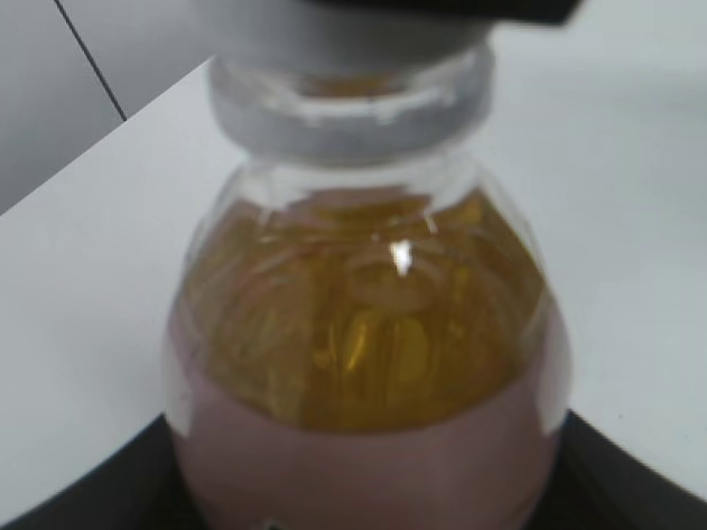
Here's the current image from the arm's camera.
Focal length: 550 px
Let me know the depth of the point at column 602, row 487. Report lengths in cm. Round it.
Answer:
The camera is 8cm from the point at column 602, row 487.
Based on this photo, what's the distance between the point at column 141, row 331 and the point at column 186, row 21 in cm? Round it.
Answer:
Around 42cm.
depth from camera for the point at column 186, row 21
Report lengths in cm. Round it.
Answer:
Maybe 61cm.
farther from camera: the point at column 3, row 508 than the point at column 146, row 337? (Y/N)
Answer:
N
